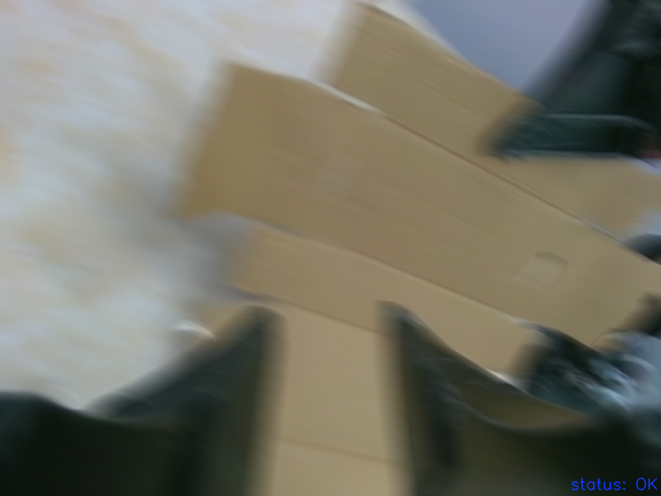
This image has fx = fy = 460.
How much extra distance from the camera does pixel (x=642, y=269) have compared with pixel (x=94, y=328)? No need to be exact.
5 centimetres
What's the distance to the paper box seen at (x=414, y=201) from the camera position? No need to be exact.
29 centimetres
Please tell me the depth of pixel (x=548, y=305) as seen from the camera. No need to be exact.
34 centimetres
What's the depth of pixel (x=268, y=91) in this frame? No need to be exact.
25 centimetres
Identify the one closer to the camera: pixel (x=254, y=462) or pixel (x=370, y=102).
pixel (x=254, y=462)
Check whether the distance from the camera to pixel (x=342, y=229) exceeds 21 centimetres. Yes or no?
yes
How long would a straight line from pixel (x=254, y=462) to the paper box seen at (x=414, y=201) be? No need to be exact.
21 centimetres
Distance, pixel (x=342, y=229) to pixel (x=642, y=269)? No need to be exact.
23 centimetres
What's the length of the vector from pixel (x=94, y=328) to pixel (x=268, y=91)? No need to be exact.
18 centimetres
